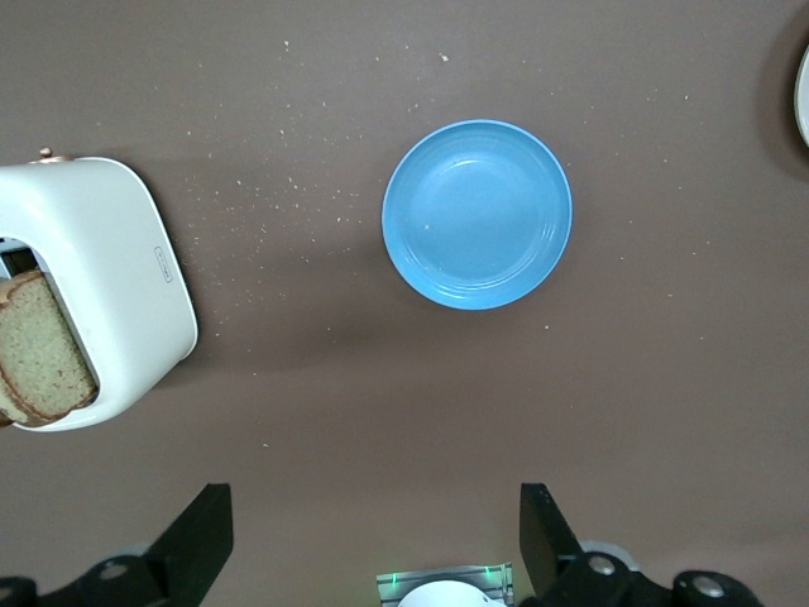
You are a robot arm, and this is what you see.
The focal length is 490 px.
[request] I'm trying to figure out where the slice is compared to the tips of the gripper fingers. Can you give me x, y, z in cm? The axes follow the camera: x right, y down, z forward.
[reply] (-26.4, -0.9, 20.3)
